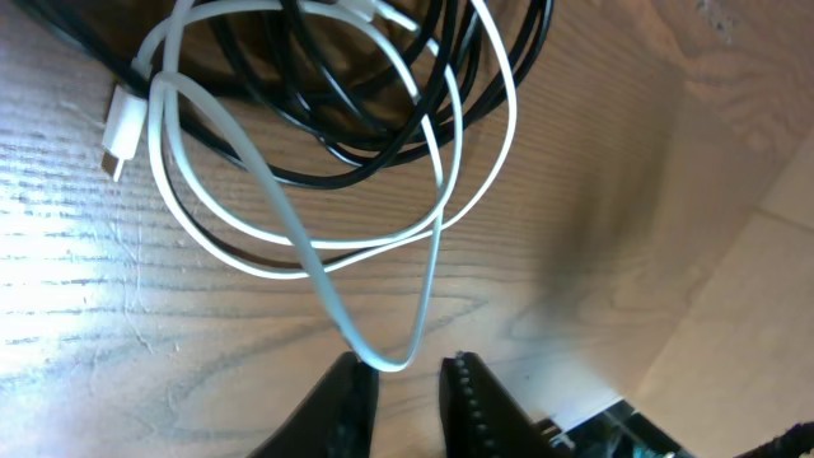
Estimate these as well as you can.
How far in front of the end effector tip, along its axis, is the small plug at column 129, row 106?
Roughly 3.3 centimetres.
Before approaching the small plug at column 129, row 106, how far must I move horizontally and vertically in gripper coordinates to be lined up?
Move 6.8 centimetres left and 5.5 centimetres up.
